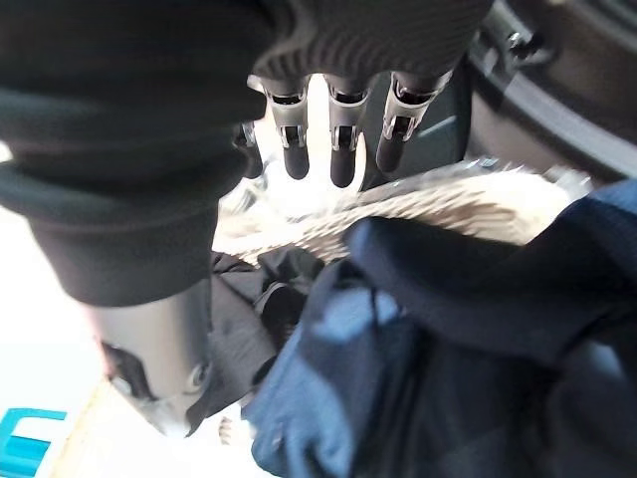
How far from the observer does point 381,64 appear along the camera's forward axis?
76 millimetres

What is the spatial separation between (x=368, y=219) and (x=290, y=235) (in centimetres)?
15.3

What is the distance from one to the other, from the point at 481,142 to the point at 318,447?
0.994ft

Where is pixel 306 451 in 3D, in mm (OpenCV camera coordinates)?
(1, 91, 145)

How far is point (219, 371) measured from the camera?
0.725 ft

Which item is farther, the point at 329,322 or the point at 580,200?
the point at 329,322

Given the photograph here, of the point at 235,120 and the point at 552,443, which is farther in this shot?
the point at 552,443

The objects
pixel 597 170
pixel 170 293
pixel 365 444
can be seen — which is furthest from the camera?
pixel 597 170

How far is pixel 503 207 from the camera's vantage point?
167mm

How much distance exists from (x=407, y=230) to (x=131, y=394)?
102mm

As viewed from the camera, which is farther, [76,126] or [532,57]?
[532,57]

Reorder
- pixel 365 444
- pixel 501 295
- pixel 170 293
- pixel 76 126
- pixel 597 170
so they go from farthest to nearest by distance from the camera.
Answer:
pixel 597 170 > pixel 365 444 > pixel 501 295 > pixel 170 293 > pixel 76 126

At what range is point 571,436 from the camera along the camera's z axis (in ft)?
0.258

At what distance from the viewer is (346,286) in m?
0.169

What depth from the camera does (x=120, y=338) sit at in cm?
6.9

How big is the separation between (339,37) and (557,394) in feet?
0.346

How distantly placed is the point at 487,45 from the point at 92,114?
28.8 centimetres

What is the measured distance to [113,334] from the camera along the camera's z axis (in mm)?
68

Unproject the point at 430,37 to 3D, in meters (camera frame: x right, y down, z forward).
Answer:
(0.028, -0.047, 0.068)

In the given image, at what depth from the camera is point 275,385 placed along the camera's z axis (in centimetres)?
17.5

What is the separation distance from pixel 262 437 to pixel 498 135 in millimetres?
308

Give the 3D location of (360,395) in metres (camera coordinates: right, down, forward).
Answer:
(0.025, 0.062, 0.137)

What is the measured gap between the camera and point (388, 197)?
0.713 feet
